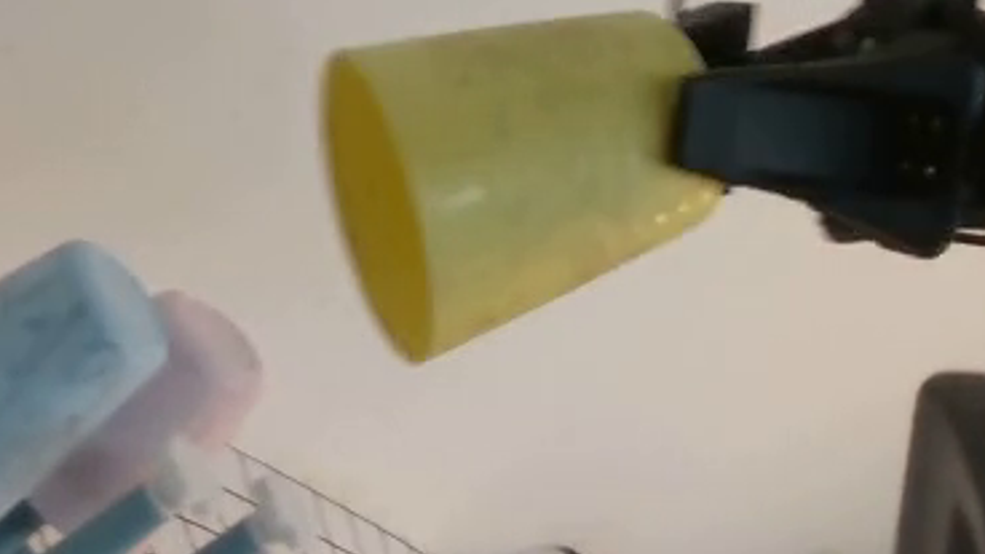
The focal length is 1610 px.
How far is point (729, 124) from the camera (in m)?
0.38
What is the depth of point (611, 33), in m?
0.40
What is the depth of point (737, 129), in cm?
38.1
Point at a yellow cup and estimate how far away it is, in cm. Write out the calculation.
Pixel: (499, 167)
Opposite edges: (503, 27), (543, 302)
Span in the image = sqrt((543 - 503)^2 + (302 - 27)^2) = 278 px
Physical span ≈ 6.8 cm
Distance from the camera = focal length * physical span / span in the image = 1610 * 6.8 / 278 = 39.4 cm
